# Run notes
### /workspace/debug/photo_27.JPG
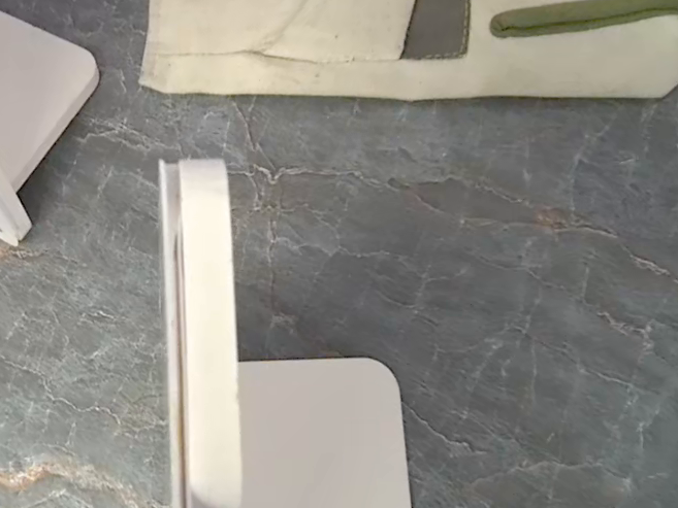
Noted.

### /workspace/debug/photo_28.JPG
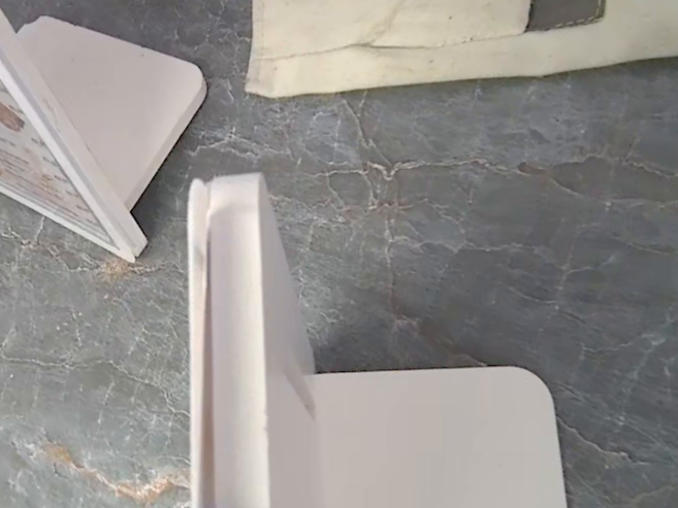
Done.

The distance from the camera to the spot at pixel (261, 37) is 369 millimeters.
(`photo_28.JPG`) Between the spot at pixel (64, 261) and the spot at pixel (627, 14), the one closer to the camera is the spot at pixel (627, 14).
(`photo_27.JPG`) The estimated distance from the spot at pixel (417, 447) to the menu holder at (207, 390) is 210 millimeters.
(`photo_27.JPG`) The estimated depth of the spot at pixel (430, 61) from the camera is 346 millimeters.
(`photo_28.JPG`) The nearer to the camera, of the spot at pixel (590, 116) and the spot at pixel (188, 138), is the spot at pixel (590, 116).
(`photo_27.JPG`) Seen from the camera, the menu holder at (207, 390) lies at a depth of 113 millimeters.
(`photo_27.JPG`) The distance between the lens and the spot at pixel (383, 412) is 310 millimeters.
